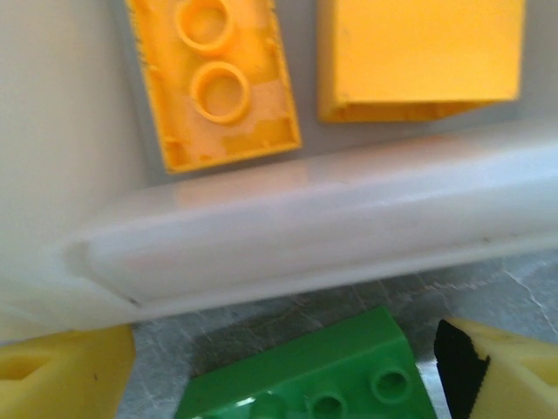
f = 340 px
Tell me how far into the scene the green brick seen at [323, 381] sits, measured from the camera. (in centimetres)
Depth: 8.2 centimetres.
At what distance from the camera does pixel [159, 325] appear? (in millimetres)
103 millimetres or so.
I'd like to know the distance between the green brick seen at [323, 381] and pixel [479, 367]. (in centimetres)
Around 3.4 centimetres.
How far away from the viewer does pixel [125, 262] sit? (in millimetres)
It's about 61 millimetres away.
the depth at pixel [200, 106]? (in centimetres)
About 8.0 centimetres from the camera.
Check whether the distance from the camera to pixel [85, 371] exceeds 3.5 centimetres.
yep
